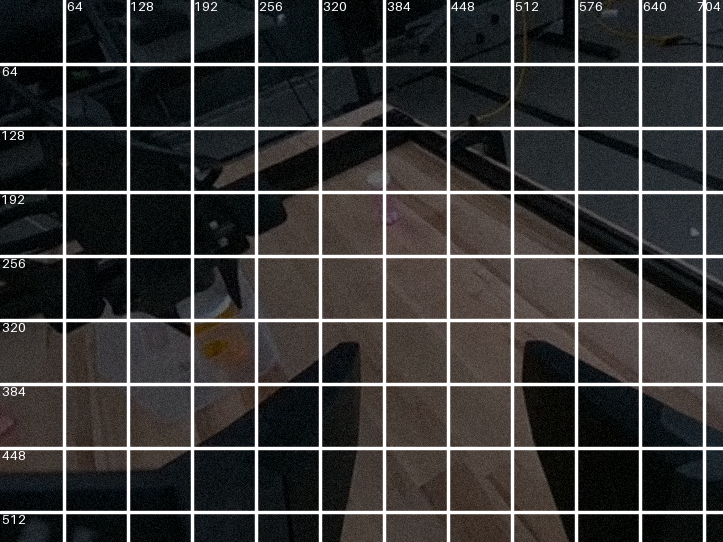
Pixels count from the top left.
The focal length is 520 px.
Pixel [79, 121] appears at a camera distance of 28.7 centimeters.
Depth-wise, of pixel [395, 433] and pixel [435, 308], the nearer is pixel [395, 433].
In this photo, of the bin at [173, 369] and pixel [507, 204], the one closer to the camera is the bin at [173, 369].
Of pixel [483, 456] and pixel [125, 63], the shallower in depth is pixel [125, 63].
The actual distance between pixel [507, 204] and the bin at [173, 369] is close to 39.8 centimeters.
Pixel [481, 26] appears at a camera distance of 356.1 centimeters.
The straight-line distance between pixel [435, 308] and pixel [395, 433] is 13.9 centimeters.
